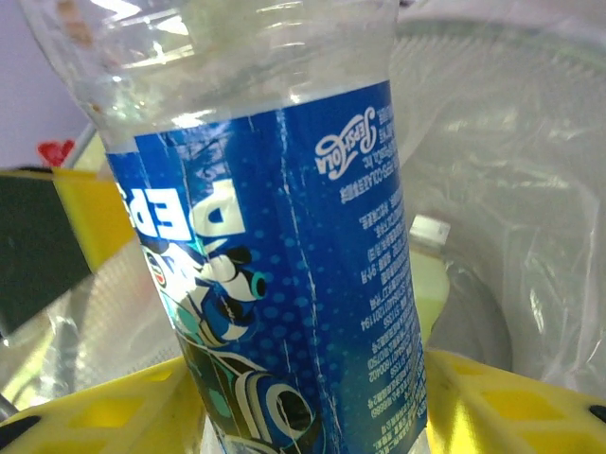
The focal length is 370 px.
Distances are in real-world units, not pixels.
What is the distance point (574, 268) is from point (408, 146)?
110 millimetres

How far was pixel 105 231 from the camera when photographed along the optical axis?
0.449 feet

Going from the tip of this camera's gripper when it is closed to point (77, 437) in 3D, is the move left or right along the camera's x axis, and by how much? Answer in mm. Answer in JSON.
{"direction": "left", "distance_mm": 38}

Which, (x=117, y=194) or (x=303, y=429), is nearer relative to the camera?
(x=303, y=429)

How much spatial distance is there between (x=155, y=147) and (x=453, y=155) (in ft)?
0.628

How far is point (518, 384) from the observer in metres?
0.071

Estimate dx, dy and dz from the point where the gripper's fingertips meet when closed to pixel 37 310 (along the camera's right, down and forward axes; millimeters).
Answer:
(-96, -7, 35)

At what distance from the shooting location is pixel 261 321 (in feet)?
0.200

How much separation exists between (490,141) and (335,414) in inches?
6.72

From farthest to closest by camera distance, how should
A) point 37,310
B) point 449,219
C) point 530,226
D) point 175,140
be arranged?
point 449,219 → point 530,226 → point 37,310 → point 175,140

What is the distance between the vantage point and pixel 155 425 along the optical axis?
2.45 inches

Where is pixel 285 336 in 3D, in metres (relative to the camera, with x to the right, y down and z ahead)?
(-0.003, 0.018, 0.061)

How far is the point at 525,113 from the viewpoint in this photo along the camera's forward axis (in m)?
0.162

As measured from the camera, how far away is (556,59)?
0.139m

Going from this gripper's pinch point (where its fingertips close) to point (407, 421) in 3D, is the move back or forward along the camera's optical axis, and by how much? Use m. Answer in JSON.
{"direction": "back", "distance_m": 0.017}

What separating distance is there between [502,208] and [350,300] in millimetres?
197

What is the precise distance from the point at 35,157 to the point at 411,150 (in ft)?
2.095

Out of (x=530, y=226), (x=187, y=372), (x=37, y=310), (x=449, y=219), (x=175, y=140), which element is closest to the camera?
(x=175, y=140)

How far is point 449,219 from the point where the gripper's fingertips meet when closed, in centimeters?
21.3

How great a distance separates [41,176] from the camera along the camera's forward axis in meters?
0.125

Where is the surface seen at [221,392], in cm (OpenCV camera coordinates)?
(-1.6, 3.0, 6.7)

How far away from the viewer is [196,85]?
57 mm

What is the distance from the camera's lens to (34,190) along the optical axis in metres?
0.121

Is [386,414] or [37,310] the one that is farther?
[37,310]

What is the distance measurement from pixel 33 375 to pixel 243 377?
555mm

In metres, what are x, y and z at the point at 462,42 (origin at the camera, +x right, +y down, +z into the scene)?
(0.065, -0.077, 0.152)

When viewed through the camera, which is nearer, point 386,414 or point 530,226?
point 386,414
